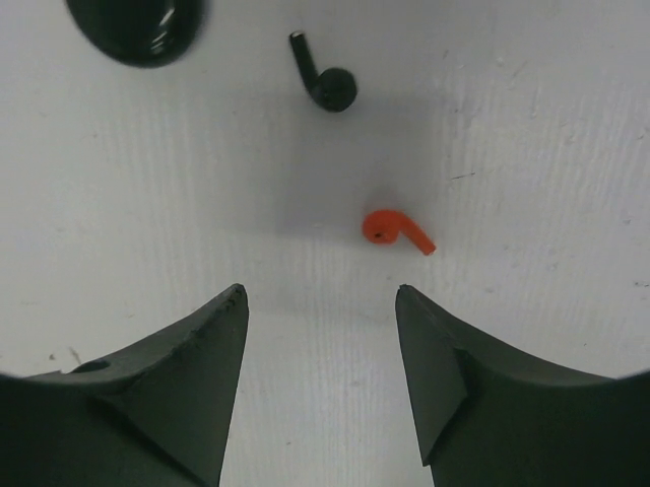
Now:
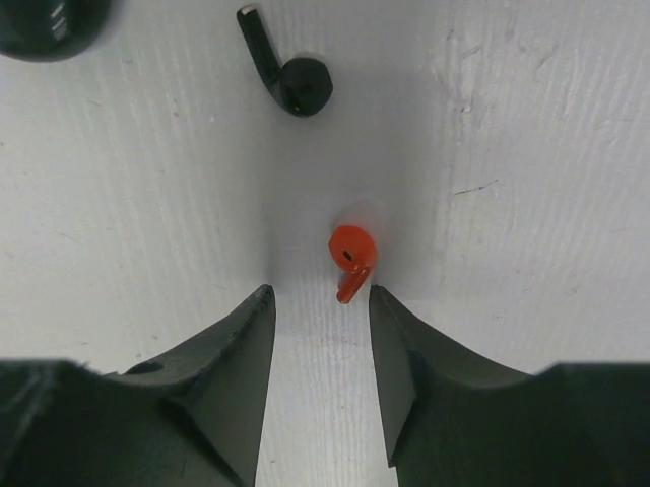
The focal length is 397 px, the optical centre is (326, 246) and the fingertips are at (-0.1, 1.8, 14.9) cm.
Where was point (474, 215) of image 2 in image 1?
[468, 196]
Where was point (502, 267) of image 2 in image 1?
[493, 242]
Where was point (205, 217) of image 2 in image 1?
[247, 198]
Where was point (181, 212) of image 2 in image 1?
[228, 193]
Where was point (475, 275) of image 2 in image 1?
[471, 247]
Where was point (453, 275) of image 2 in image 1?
[452, 249]
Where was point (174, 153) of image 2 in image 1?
[228, 143]
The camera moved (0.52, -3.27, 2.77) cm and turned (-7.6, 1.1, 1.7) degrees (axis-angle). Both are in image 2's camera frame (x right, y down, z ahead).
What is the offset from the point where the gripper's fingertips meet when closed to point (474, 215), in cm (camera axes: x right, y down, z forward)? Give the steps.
Same point in image 1: (468, 196)
Lens distortion: small
Corrected for the turn = (468, 196) rotated by (7.6, -1.1, -1.7) degrees = (461, 138)
Shift in y = 138 - 215 = -77 px
Pixels from centre = 138 - 246 = -108 px
Depth = (focal length * move down - pixels from centre * move ahead) / shift = (397 * (-3.27) - (-108) * 2.77) / (-77) = (-1298.19 - (-299.16)) / (-77) = -999.03 / (-77) = 13.0 cm
Right of the camera = (x - centre x) * depth / focal length = (474 - 326) * 13.0 / 397 = 4.8 cm
Down from the camera = (y - centre y) * depth / focal length = (215 - 246) * 13.0 / 397 = -1.0 cm
From the fingertips = (right, down, depth) - fingertips = (4.8, -1.0, 13.0) - (-0.1, 1.8, 14.9) = (4.9, -2.8, -1.9) cm
Between the fingers? no
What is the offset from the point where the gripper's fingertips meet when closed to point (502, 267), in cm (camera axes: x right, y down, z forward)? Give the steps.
Same point in image 1: (493, 242)
Lens distortion: small
Corrected for the turn = (493, 242) rotated by (7.6, -1.1, -1.7) degrees = (485, 184)
Shift in y = 184 - 267 = -83 px
Pixels from centre = 184 - 246 = -62 px
Depth = (focal length * move down - pixels from centre * move ahead) / shift = (397 * (-3.27) - (-62) * 2.77) / (-83) = (-1298.19 - (-171.74)) / (-83) = -1126.45 / (-83) = 13.6 cm
Right of the camera = (x - centre x) * depth / focal length = (502 - 326) * 13.6 / 397 = 6.0 cm
Down from the camera = (y - centre y) * depth / focal length = (267 - 246) * 13.6 / 397 = 0.7 cm
From the fingertips = (right, down, depth) - fingertips = (6.0, 0.7, 13.6) - (-0.1, 1.8, 14.9) = (6.1, -1.1, -1.3) cm
Between the fingers? no
